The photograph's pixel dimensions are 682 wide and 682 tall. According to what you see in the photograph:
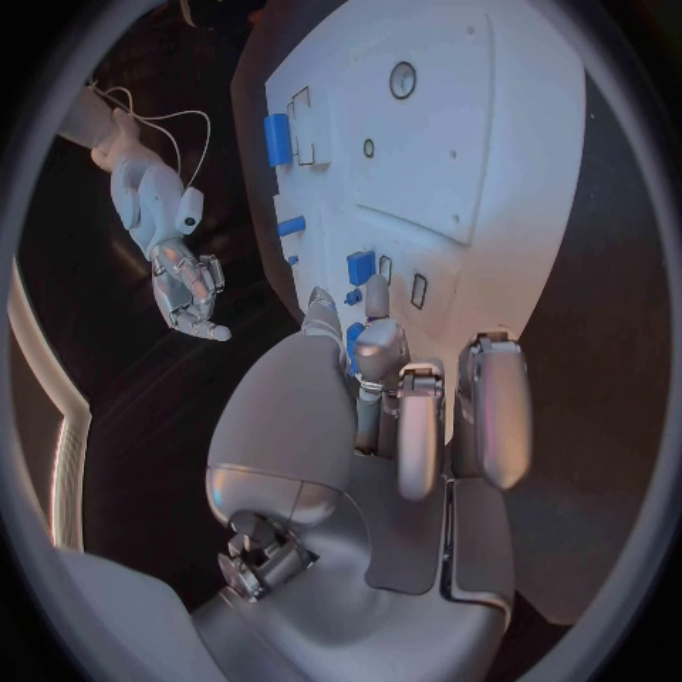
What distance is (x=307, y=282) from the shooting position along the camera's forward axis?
12.46 inches

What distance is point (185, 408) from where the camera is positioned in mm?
598

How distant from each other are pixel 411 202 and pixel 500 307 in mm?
84

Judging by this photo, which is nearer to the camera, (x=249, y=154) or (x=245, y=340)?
(x=249, y=154)

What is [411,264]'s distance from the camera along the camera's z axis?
0.462 ft

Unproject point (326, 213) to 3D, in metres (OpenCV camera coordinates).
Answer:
(-0.023, -0.124, 0.213)

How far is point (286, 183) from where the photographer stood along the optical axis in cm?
26.1

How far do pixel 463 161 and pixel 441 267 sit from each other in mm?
60

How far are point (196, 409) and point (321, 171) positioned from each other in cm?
77.6

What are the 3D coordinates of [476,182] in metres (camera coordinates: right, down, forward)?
(0.074, -0.072, 0.079)

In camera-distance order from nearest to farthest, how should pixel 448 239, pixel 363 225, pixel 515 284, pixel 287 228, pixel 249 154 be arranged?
1. pixel 515 284
2. pixel 448 239
3. pixel 363 225
4. pixel 287 228
5. pixel 249 154

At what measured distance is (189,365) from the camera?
724mm

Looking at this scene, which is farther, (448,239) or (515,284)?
(448,239)

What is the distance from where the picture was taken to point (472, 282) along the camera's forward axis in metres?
0.111

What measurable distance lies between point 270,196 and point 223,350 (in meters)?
0.635

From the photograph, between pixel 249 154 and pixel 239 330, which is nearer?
pixel 249 154

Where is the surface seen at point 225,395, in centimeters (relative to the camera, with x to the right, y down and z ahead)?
(-45.2, 16.3, 63.0)

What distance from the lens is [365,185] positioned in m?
0.142

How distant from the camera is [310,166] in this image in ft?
0.648

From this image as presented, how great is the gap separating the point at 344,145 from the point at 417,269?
0.393 feet

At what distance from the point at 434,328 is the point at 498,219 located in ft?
0.275

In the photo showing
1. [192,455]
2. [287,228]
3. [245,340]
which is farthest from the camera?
[245,340]

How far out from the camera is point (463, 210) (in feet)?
0.300
